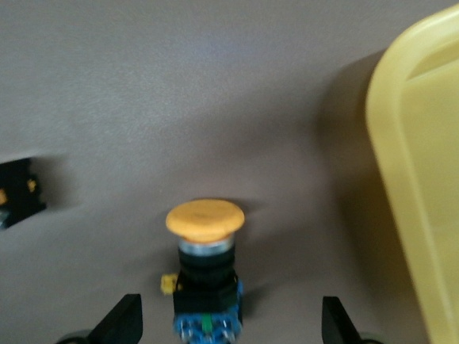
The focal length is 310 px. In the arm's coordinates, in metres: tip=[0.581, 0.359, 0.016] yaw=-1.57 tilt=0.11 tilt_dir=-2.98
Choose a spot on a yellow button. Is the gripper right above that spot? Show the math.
Yellow button: pixel (204, 273)
Going straight down, the gripper lands at: (235, 303)
Error right in the image ≈ -0.014 m
Error up in the image ≈ 0.021 m
Image right, in the arm's axes = (cos(yaw), sin(yaw)) = (cos(-1.57), sin(-1.57)) = (0.001, -1.000)
Image up, in the arm's axes = (-sin(yaw), cos(yaw)) = (1.000, 0.001)
Move = error right · image right + error up · image up = -0.014 · (0.001, -1.000) + 0.021 · (1.000, 0.001) = (0.021, 0.014) m
Target = tip + move = (0.581, 0.359) + (0.021, 0.014) = (0.602, 0.373) m
Distance to move = √(0.021² + 0.014²) = 0.025 m
Lined up (within 0.02 m)? 0.025 ≥ 0.02, so no
